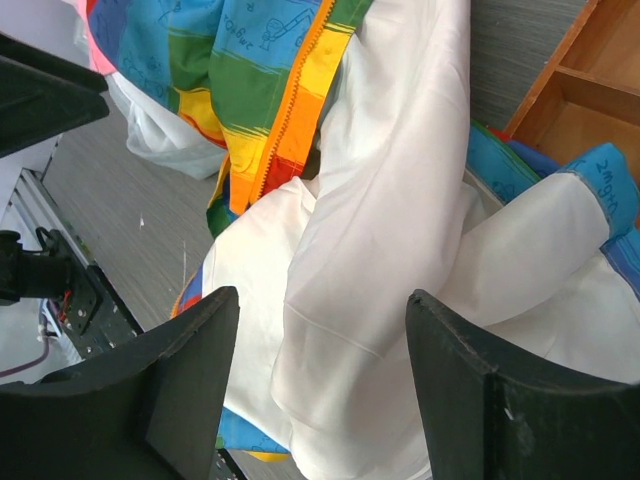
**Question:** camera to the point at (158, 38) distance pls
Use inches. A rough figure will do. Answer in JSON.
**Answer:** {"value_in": 13}

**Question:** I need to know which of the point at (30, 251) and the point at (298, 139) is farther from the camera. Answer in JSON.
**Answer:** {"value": "point at (30, 251)"}

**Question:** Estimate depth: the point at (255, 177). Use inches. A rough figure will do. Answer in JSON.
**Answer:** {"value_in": 14}

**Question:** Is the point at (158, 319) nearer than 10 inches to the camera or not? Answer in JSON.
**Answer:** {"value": false}

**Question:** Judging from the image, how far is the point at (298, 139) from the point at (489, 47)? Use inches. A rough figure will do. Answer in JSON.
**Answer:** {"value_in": 6}

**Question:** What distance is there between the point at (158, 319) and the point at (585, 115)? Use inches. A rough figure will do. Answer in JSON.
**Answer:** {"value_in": 19}

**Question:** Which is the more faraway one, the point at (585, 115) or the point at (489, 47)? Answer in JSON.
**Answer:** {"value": "point at (489, 47)"}

